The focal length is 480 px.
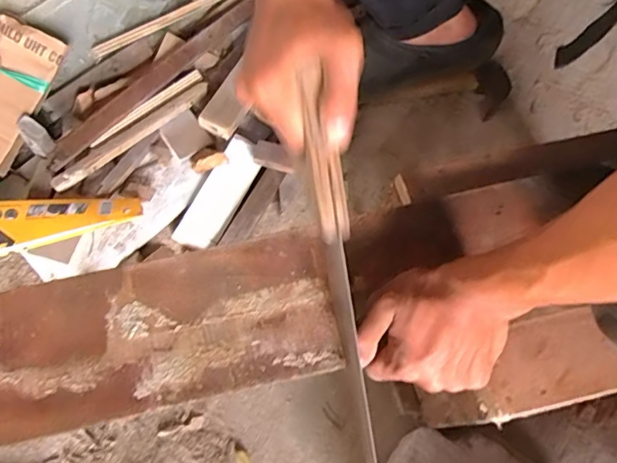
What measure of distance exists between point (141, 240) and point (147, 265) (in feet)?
0.817

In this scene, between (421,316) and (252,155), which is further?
(252,155)

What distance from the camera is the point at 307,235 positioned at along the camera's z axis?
434 mm

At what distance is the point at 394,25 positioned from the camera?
0.622 metres

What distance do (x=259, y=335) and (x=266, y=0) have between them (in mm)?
253

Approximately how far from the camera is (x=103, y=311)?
1.288 feet

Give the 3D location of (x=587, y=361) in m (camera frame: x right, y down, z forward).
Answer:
(0.220, 0.103, 0.428)

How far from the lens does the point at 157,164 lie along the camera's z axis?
2.241ft

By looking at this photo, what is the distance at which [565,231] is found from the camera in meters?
0.288

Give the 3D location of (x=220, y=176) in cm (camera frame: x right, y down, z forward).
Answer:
(-12.7, -8.0, 68.2)

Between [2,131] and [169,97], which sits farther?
[169,97]

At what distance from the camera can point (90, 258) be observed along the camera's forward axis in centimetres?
62.3

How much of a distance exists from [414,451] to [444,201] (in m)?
0.274

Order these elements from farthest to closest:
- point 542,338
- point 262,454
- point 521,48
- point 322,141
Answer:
point 521,48
point 262,454
point 542,338
point 322,141

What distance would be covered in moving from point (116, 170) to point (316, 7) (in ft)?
1.493

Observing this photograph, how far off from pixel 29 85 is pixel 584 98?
0.840m

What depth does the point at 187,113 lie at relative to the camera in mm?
709

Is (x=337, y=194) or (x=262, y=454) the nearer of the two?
(x=337, y=194)

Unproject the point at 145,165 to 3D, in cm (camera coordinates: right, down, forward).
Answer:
(-23.9, -9.7, 68.1)

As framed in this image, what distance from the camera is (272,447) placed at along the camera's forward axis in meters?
0.585

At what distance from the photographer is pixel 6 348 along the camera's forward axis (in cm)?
37.3

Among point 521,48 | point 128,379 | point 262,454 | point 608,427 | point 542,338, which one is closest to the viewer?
point 128,379

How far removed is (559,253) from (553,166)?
0.726 ft
